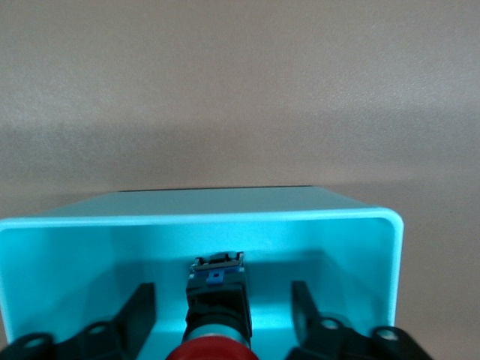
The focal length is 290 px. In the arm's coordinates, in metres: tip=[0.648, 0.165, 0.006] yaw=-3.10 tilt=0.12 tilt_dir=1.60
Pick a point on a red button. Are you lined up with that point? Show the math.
Red button: pixel (216, 301)
Going straight down, the gripper lands at: (225, 277)
Offset right in the picture ≈ -0.001 m
Offset up in the picture ≈ 0.014 m, ignoring height (the point only appears below the landing spot because of the viewpoint)
Picture right, in the arm's axes = (cos(yaw), sin(yaw)) = (cos(-3.10), sin(-3.10)) = (-0.999, -0.042)
Picture up, in the arm's axes = (-sin(yaw), cos(yaw)) = (0.042, -0.999)
Move = offset right × picture right + offset up × picture up = -0.001 × (-0.999, -0.042) + 0.014 × (0.042, -0.999) = (0.002, -0.014) m
Goal = tip + move = (0.648, 0.165) + (0.002, -0.014) = (0.650, 0.151) m
Distance to move = √(0.002² + (-0.014)²) = 0.014 m
Lined up (within 0.02 m)? 0.014 < 0.02, so yes
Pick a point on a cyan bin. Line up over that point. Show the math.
Cyan bin: pixel (74, 248)
Going straight down, the gripper lands at: (225, 277)
Offset right in the picture ≈ -0.071 m
Offset up in the picture ≈ 0.037 m
Picture right, in the arm's axes = (cos(yaw), sin(yaw)) = (cos(-3.10), sin(-3.10)) = (-0.999, -0.042)
Picture up, in the arm's axes = (-sin(yaw), cos(yaw)) = (0.042, -0.999)
Move = offset right × picture right + offset up × picture up = -0.071 × (-0.999, -0.042) + 0.037 × (0.042, -0.999) = (0.072, -0.034) m
Goal = tip + move = (0.648, 0.165) + (0.072, -0.034) = (0.720, 0.131) m
Distance to move = √(0.072² + (-0.034)²) = 0.080 m
Lined up to begin with (within 0.02 m)? 0.080 ≥ 0.02, so no
